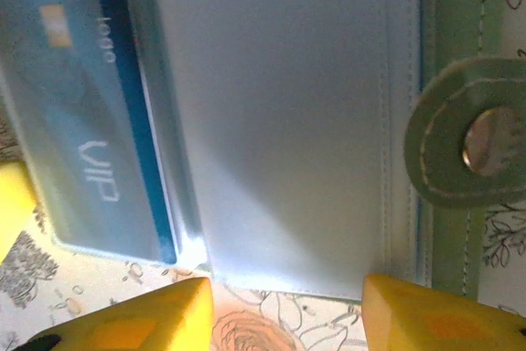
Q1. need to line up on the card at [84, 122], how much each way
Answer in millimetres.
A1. 60 millimetres left, 37 millimetres up

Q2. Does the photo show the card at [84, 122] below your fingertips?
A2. no

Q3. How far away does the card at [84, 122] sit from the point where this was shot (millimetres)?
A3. 106 millimetres

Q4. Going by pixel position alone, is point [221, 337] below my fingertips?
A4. yes

